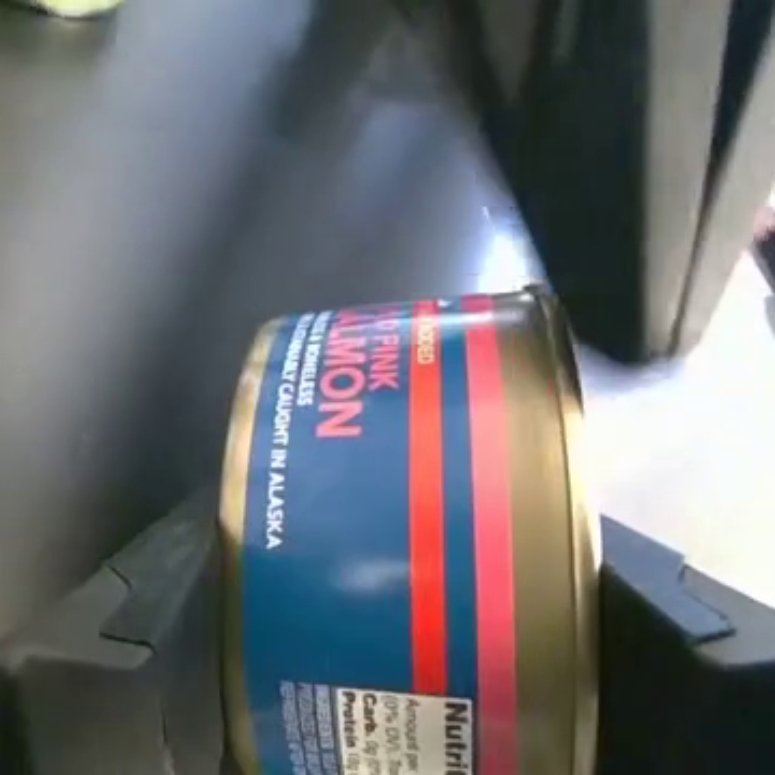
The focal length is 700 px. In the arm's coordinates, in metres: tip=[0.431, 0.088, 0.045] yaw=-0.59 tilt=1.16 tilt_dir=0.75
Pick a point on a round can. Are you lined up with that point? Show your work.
Round can: at (407, 528)
Where the gripper would land if it went straight down: (387, 509)
Gap right in the picture ≈ -0.012 m (measured in the arm's xy plane; from this camera angle, the point appears right of the landing spot)
Gap up in the picture ≈ -0.019 m
Picture right, in the arm's axes = (cos(yaw), sin(yaw)) = (cos(-0.59), sin(-0.59)) = (0.831, -0.556)
Picture up, in the arm's axes = (-sin(yaw), cos(yaw)) = (0.556, 0.831)
Move = gap right × picture right + gap up × picture up = -0.012 × (0.831, -0.556) + (-0.019) × (0.556, 0.831) = (-0.021, -0.009) m
Goal = tip + move = (0.431, 0.088) + (-0.021, -0.009) = (0.410, 0.079) m
Length of the move = √((-0.021)² + (-0.009)²) = 0.023 m
Lined up (within 0.02 m)? 0.023 ≥ 0.02, so no
